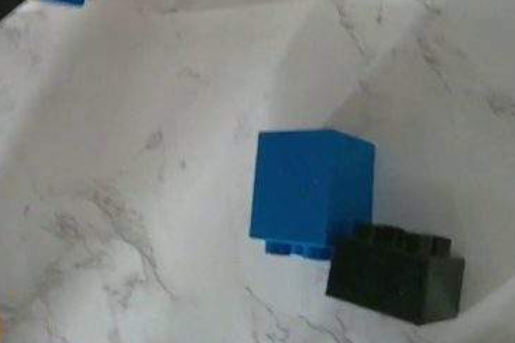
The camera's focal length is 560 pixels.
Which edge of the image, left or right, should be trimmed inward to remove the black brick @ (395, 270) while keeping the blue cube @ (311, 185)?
right
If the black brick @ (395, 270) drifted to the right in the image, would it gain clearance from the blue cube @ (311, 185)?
yes
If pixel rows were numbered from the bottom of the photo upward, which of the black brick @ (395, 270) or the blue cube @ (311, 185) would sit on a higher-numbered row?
the blue cube
